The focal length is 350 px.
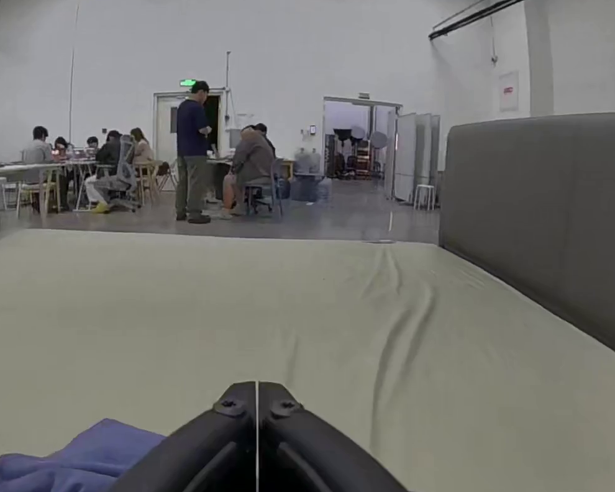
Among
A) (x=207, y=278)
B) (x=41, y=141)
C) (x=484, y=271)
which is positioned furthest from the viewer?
(x=41, y=141)

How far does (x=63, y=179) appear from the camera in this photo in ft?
14.093

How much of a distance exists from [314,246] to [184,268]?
0.525 meters

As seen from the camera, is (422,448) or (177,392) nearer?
(422,448)

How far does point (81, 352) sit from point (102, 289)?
0.308 metres

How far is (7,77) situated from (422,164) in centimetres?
940.5

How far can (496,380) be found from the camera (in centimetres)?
52.8

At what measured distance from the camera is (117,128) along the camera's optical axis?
634.2 cm

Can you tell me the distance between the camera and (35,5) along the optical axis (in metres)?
5.149

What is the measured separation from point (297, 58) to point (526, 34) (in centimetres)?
505.8

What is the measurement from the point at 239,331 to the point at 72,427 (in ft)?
1.194

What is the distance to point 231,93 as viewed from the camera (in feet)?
21.500

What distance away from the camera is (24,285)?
0.715m

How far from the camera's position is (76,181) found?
14.422ft

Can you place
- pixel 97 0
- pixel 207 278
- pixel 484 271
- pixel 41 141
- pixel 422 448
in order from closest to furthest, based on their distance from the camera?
pixel 422 448, pixel 207 278, pixel 484 271, pixel 41 141, pixel 97 0

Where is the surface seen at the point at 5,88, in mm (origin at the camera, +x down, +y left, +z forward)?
(-3664, 6859, 5534)

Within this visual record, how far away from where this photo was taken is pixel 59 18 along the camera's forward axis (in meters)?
5.403

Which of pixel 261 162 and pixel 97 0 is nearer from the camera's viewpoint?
pixel 261 162

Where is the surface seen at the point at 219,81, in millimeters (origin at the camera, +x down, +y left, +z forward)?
(-3325, 1705, 6458)

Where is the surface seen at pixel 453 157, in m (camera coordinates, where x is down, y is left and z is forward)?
(-0.347, -0.596, 1.335)

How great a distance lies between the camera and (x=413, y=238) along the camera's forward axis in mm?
4111

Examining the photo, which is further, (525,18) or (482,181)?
(525,18)

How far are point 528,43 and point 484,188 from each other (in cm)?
744.7
